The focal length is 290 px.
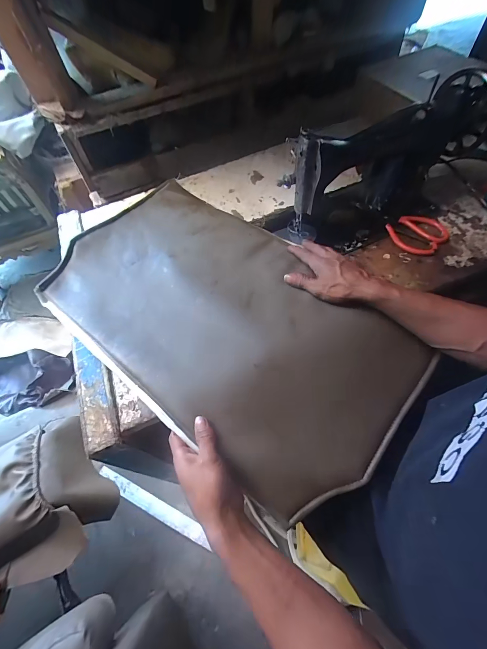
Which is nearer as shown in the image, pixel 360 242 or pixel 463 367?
pixel 463 367

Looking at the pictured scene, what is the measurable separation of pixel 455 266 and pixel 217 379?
47.8 centimetres

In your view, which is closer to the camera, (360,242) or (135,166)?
(360,242)

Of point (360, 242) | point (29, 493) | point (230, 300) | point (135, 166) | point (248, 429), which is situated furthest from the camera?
point (135, 166)

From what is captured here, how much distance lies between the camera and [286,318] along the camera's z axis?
0.473 metres

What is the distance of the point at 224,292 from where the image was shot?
1.697ft

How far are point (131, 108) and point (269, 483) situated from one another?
0.811m

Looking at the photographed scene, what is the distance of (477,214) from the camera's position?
60.1 cm

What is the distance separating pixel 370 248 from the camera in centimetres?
58.4

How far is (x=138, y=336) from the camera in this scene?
0.482 meters

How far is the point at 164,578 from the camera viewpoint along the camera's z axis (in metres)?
0.911

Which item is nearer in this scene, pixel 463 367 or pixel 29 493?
pixel 463 367

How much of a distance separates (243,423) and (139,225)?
0.456 meters

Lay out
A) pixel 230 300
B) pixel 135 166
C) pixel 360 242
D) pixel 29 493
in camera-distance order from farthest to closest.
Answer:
pixel 135 166, pixel 29 493, pixel 360 242, pixel 230 300

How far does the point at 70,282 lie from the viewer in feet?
1.812

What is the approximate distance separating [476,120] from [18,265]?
2001 millimetres

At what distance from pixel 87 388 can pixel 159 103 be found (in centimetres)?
65.9

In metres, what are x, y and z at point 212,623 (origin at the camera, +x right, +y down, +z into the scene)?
(-0.089, 0.859, 0.840)

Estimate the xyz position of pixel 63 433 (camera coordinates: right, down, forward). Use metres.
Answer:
(-0.509, 0.307, 0.827)

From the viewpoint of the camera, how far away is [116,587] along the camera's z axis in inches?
33.84

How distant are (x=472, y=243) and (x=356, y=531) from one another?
557mm

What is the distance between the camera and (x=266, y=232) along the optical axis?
603mm

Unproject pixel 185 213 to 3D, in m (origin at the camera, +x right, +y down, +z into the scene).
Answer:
(-0.125, -0.240, 0.634)
